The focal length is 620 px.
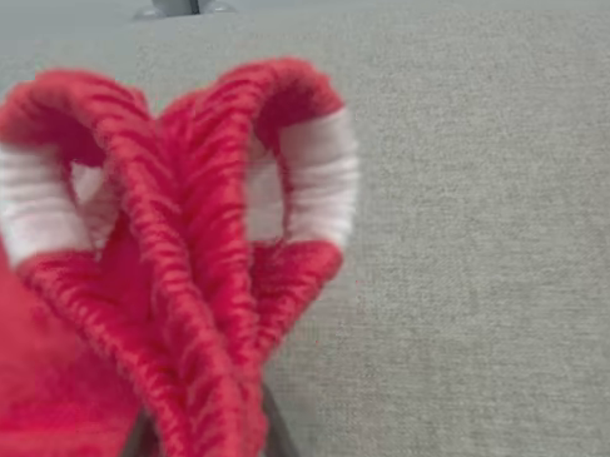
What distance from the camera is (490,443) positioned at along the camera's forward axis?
0.143 m

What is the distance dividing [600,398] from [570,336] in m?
0.018

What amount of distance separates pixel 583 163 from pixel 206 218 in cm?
16.7

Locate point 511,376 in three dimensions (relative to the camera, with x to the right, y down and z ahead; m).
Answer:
(0.049, 0.036, 0.156)

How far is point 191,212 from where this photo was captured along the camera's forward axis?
0.281 ft

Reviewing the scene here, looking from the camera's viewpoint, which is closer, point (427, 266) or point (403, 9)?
point (427, 266)

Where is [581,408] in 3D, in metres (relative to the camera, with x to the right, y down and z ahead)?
(0.063, 0.042, 0.150)

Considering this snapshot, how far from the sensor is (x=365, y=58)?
288 millimetres

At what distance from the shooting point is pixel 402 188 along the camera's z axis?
0.212 metres

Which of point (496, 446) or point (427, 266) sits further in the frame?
point (427, 266)

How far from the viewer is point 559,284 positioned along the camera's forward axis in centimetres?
17.8

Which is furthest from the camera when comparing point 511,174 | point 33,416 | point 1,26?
point 1,26

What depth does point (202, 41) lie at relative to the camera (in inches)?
12.47

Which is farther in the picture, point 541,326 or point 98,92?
point 541,326

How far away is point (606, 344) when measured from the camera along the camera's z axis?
163mm

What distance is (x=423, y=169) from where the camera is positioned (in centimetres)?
21.9

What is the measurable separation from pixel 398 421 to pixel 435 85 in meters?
0.154

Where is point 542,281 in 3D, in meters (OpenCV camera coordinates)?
(0.062, 0.015, 0.180)

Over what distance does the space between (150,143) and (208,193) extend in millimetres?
12

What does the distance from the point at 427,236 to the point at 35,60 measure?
23.0 centimetres

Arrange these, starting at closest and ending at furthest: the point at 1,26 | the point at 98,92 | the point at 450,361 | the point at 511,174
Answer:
the point at 98,92 < the point at 450,361 < the point at 511,174 < the point at 1,26

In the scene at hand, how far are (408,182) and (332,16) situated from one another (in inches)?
5.83

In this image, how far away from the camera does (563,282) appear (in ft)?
0.587
